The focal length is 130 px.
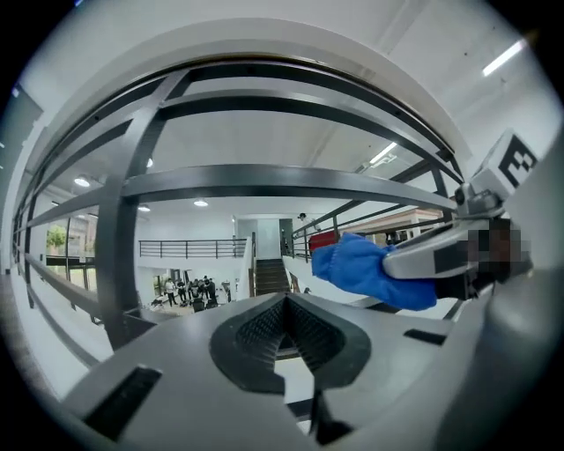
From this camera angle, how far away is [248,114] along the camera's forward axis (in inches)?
103.64

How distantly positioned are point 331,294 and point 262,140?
4.25 meters

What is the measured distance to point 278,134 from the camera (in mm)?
3357

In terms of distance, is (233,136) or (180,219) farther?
(180,219)

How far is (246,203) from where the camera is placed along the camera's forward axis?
630.2cm

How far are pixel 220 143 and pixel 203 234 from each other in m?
4.40

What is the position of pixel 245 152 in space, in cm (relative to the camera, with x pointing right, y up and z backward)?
(-130.7, 248.4, -402.1)

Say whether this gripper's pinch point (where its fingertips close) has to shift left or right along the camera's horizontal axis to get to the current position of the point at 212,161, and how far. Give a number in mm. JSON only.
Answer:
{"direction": "left", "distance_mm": 2603}

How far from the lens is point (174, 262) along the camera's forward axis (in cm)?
522.3

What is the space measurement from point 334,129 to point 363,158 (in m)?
1.81

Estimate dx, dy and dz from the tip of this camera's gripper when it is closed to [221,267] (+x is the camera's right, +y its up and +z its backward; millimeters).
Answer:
(-2872, -1794, -5489)

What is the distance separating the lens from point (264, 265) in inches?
218.80

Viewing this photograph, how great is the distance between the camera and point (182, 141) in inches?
116.56

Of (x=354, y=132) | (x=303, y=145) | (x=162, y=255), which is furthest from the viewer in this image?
(x=162, y=255)

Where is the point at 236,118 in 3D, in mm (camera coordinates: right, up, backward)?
(-1200, 2726, -2685)

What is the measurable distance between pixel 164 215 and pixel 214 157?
15.127 ft

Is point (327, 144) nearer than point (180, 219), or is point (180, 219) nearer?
point (327, 144)

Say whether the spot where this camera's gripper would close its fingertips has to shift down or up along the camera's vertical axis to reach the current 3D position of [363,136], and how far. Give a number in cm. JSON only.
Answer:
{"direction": "up", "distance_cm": 264.7}

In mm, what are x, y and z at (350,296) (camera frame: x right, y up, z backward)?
(772, -819, -1368)

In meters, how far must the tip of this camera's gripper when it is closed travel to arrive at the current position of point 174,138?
4.91

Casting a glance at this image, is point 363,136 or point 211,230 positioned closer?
point 363,136

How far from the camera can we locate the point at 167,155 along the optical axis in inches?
129.68

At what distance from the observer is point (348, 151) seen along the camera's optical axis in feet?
12.30

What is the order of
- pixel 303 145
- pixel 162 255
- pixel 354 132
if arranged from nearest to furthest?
pixel 354 132 → pixel 303 145 → pixel 162 255

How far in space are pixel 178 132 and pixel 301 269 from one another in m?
5.04

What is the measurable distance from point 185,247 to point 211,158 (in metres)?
4.38

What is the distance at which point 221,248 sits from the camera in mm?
5849
